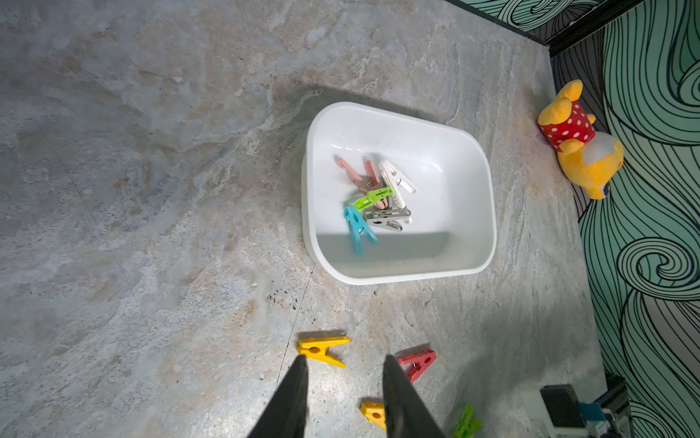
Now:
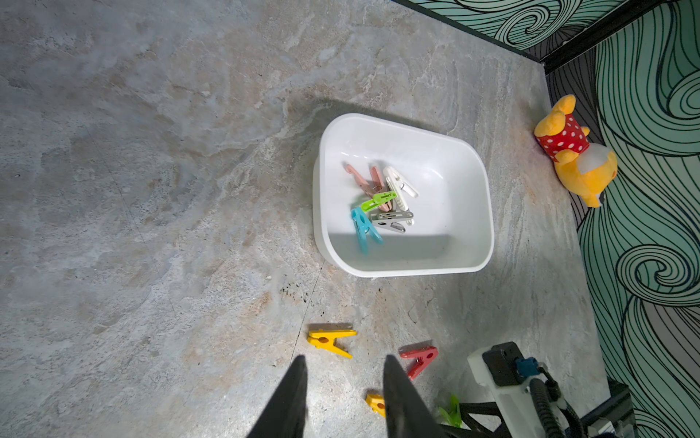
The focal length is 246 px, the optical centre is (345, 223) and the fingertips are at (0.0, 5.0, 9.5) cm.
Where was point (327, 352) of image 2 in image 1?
[318, 362]
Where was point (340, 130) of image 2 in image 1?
[330, 121]
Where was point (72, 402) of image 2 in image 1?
[32, 432]
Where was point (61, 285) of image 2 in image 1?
[13, 302]
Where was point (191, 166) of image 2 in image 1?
[163, 163]
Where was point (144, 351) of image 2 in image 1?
[114, 371]
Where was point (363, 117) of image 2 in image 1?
[356, 106]
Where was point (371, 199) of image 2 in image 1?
[365, 196]
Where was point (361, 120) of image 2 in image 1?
[353, 109]
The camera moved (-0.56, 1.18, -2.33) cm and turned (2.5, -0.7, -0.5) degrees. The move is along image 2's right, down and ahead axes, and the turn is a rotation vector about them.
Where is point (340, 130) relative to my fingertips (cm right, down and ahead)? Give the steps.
In image 1: (330, 121)
Lens distortion: small
Corrected for the turn = (330, 121) rotated by (-2.5, 0.7, 0.5) degrees = (334, 133)
Shift in x = 334 − 340 = -6 px, too small to triangulate
Estimated depth ≈ 27.3 cm
Right of the camera ≈ -0.6 cm
Down from the camera ≈ -9.7 cm
Offset = (right, down, depth) − fingertips = (-0.6, -9.7, 27.3) − (0.0, 5.0, 9.5) = (-0.6, -14.7, 17.8) cm
Between the fingers? no
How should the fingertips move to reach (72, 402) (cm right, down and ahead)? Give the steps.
In image 1: (32, 432)
Lens distortion: small
Corrected for the turn = (32, 432) rotated by (-2.5, 0.7, 0.5) degrees = (26, 445)
Shift in x = 26 − 72 = -46 px
Pixels from centre = 26 − 345 = -319 px
Depth = (focal length × move right − pixels from centre × move ahead) ÷ shift = (246 × (-0.56) − (-319) × (-2.33)) ÷ (-46) = (-137.76 − 743.27) ÷ (-46) = -881.03 ÷ (-46) = 19.2 cm
Right of the camera ≈ -21.5 cm
Down from the camera ≈ 13.2 cm
Offset = (right, down, depth) − fingertips = (-21.5, 13.2, 19.2) − (0.0, 5.0, 9.5) = (-21.5, 8.2, 9.7) cm
Between the fingers? no
